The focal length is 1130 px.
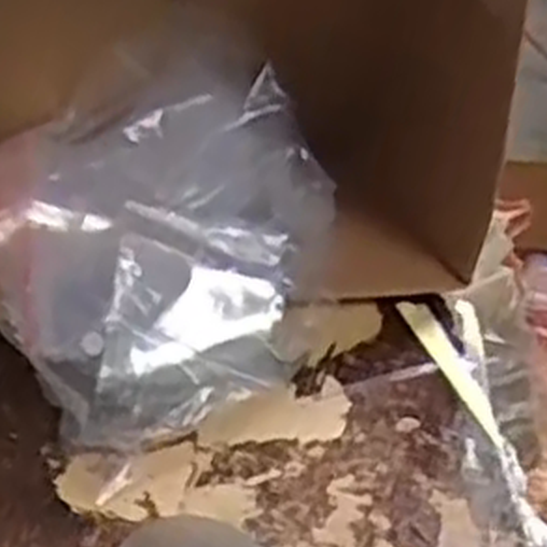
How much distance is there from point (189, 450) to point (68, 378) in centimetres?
5.8

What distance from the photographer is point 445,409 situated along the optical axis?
0.467 meters

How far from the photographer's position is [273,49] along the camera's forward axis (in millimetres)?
625

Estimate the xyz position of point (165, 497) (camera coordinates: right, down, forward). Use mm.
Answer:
(-42, 87, 431)

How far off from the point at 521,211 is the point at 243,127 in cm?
53.7

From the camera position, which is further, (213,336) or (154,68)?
(154,68)

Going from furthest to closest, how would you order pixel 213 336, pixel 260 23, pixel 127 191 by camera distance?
pixel 260 23 > pixel 127 191 > pixel 213 336

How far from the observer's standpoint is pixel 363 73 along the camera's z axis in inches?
23.92

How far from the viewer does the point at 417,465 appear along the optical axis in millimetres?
444

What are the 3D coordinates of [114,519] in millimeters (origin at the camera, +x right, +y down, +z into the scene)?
(-60, 93, 421)

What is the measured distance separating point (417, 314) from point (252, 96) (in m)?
0.131

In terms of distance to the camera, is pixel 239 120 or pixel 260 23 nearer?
pixel 239 120

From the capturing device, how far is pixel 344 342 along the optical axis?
0.494 metres

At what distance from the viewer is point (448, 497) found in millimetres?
432

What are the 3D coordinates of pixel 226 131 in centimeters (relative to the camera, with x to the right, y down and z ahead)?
(-2.2, -6.5, 51.8)

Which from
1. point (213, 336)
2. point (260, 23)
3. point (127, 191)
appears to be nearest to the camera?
point (213, 336)

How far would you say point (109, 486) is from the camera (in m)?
0.433

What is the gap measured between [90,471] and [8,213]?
0.124 metres

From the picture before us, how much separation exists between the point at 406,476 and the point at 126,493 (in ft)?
0.355

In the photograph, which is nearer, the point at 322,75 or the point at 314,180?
the point at 314,180

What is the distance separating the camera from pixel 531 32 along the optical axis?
91.34 inches

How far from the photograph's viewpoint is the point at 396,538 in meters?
0.418

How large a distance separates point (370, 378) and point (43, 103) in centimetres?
22.7
